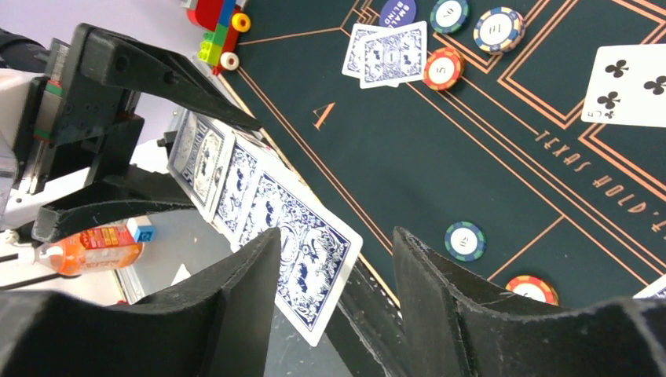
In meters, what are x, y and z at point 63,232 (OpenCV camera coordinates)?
(-0.150, 0.021, 0.183)

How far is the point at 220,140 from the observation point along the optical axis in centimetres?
22.3

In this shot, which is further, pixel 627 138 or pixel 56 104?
pixel 627 138

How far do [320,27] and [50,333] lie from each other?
501mm

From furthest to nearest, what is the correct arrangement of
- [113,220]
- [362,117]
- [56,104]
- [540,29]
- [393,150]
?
[362,117] → [393,150] → [540,29] → [113,220] → [56,104]

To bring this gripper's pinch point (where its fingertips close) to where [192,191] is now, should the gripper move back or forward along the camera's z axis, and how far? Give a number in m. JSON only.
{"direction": "forward", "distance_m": 0.099}

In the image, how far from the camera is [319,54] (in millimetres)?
473

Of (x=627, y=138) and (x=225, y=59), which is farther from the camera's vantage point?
(x=225, y=59)

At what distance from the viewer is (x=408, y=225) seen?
393 millimetres

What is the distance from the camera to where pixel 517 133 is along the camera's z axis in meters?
0.325

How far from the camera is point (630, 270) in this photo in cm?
27.5

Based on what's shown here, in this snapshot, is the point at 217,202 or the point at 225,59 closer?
the point at 217,202

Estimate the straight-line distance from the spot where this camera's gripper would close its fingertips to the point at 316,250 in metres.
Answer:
0.021

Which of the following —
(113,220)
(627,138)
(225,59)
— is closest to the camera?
(113,220)

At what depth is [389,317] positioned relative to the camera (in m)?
0.406

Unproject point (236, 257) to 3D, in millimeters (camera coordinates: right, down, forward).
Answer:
(-32, 20, 106)

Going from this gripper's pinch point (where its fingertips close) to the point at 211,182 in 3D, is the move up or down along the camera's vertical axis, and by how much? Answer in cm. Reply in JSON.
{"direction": "up", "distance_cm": 3.3}

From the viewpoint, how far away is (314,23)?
479 millimetres

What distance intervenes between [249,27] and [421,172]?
1.287 ft

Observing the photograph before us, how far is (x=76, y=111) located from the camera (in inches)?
6.70

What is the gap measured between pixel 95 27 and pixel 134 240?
0.690m

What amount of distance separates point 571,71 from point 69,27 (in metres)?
0.656

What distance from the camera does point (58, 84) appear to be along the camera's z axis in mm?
159

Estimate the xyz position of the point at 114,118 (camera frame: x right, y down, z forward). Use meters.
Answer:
(-0.142, -0.047, 0.213)

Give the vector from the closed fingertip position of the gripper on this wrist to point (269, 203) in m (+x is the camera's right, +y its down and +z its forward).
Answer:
(-0.037, -0.021, 0.043)

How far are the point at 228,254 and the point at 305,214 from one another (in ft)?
1.505

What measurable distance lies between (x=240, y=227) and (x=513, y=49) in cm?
30.3
